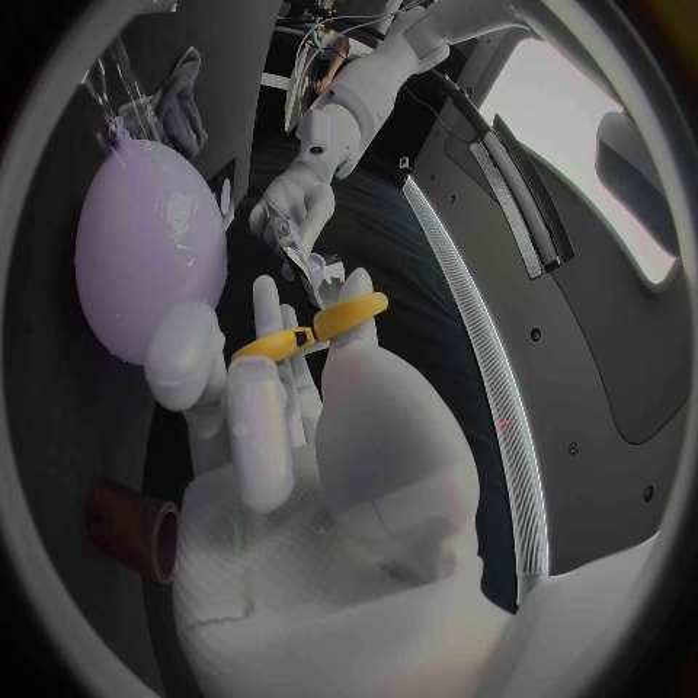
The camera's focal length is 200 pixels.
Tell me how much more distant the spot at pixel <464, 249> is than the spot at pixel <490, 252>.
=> 0.24 m
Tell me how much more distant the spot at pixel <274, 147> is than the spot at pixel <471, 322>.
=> 0.33 m
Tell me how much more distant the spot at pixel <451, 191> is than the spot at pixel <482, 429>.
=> 0.60 m
